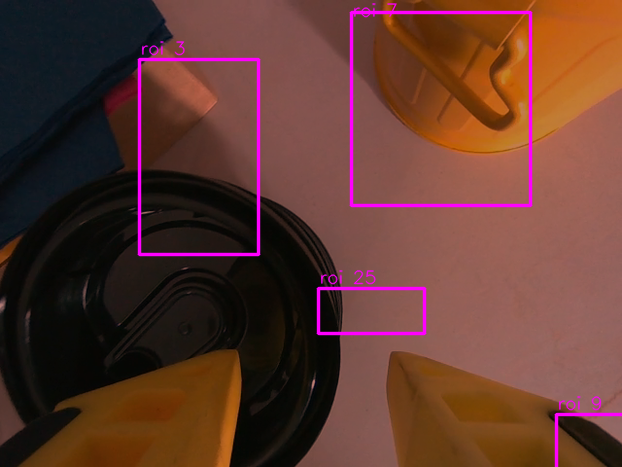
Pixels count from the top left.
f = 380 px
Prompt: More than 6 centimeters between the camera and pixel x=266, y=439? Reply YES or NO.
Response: YES

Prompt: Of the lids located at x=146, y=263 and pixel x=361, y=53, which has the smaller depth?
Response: The lids located at x=146, y=263

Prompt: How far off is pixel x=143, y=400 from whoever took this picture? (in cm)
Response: 7.2 centimeters

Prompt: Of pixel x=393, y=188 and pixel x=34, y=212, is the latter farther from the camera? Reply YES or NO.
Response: NO

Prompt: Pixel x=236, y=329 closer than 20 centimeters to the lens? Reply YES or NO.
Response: YES

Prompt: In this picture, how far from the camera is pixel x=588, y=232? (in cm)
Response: 15.1 centimeters

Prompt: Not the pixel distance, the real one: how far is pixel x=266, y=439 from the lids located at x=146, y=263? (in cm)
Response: 5.9 centimeters

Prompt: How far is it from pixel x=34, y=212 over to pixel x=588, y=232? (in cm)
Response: 20.2 centimeters

